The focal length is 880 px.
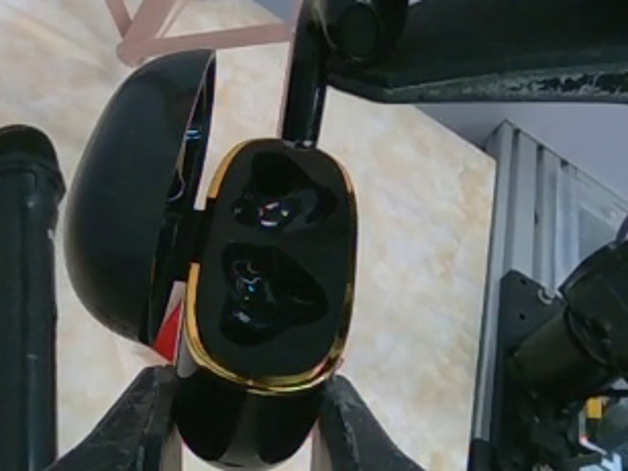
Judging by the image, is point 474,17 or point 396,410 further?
point 396,410

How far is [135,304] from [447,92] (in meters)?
0.055

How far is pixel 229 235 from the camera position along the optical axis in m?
0.122

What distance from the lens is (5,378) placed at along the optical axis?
40.5 cm

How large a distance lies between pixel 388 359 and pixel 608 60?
1.573ft

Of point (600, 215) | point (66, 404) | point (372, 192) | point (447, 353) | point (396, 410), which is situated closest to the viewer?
point (66, 404)

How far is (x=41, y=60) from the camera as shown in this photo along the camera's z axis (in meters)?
0.595

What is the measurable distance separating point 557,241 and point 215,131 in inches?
13.39

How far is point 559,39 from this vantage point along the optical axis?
0.429 ft

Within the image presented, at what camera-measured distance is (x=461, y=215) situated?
75.6cm

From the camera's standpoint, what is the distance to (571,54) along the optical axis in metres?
0.130

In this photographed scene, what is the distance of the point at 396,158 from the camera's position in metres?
0.755

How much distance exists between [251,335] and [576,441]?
0.567 m

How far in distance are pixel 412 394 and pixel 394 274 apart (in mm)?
102

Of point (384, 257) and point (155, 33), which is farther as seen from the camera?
point (384, 257)

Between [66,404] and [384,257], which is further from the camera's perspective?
[384,257]

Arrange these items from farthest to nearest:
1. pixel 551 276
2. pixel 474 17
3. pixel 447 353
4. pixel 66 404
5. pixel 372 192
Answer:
1. pixel 551 276
2. pixel 372 192
3. pixel 447 353
4. pixel 66 404
5. pixel 474 17

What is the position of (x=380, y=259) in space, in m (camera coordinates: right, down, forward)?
(0.048, 0.019, 0.660)

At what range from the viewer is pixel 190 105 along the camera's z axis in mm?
123

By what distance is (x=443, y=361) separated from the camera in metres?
0.629

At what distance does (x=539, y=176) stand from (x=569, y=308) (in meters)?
0.288

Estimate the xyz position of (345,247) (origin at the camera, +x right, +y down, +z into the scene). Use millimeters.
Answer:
(4, 2, 128)

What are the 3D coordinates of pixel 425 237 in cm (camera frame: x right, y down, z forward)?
(8.6, 0.2, 70.7)
